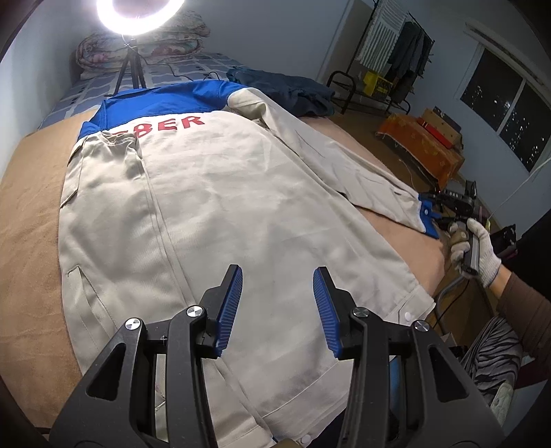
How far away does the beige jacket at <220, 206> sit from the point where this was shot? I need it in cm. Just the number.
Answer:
26.6
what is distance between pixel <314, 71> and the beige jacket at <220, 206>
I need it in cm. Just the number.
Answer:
235.5
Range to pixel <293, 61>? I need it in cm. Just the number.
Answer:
168.2
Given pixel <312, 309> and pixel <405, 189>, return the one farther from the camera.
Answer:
pixel <405, 189>
